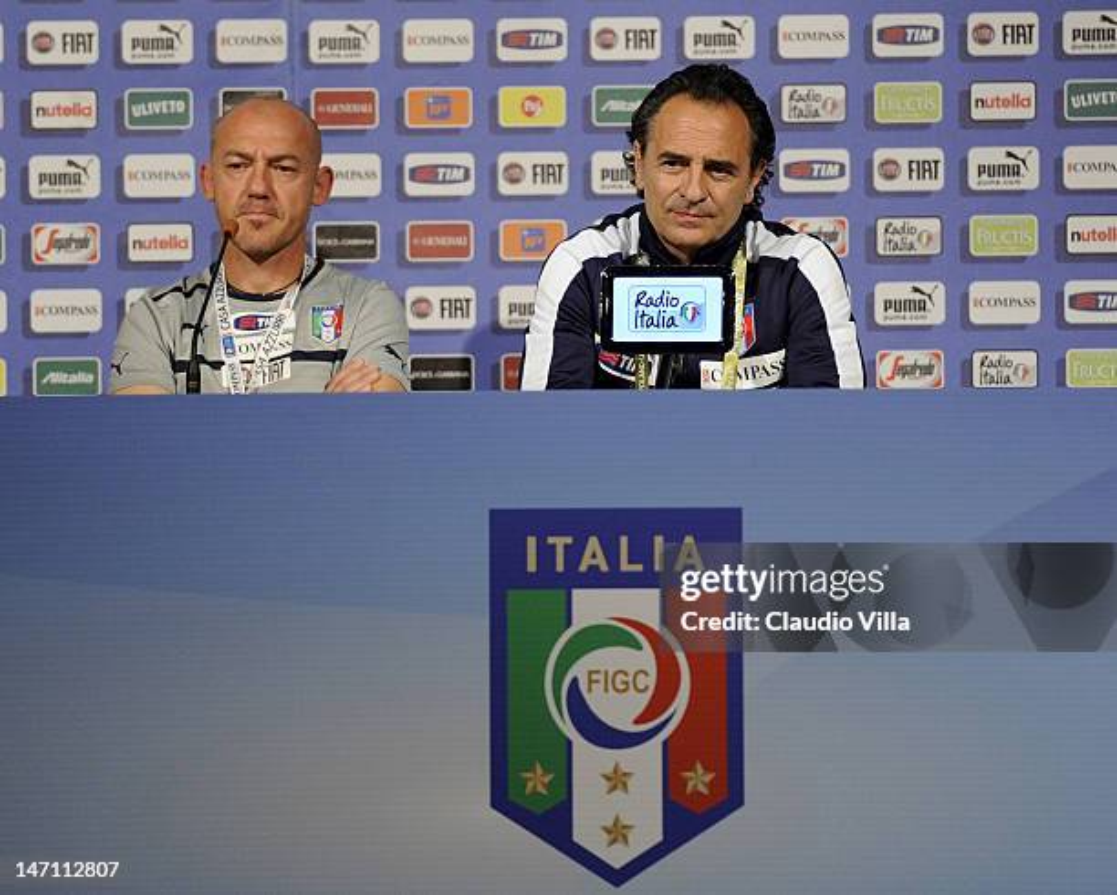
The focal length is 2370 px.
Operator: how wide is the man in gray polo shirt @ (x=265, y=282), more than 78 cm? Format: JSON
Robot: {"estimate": false}
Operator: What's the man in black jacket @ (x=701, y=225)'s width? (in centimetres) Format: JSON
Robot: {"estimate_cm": 59}
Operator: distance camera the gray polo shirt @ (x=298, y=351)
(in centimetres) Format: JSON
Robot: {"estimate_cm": 448}
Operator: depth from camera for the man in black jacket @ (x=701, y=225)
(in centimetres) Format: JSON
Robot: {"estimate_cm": 435}
